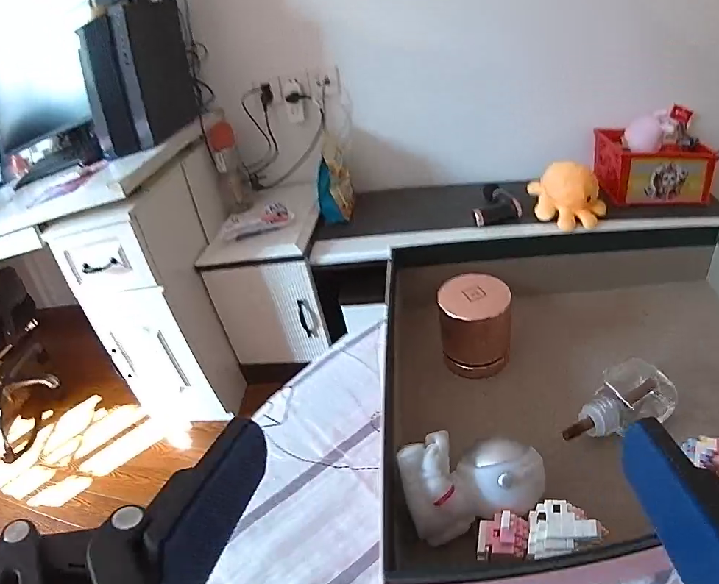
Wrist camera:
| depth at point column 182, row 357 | 1106mm |
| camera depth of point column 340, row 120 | 1257mm |
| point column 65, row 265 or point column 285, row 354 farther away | Point column 285, row 354 |
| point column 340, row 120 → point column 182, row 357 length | 788mm |
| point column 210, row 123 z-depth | 1197mm |
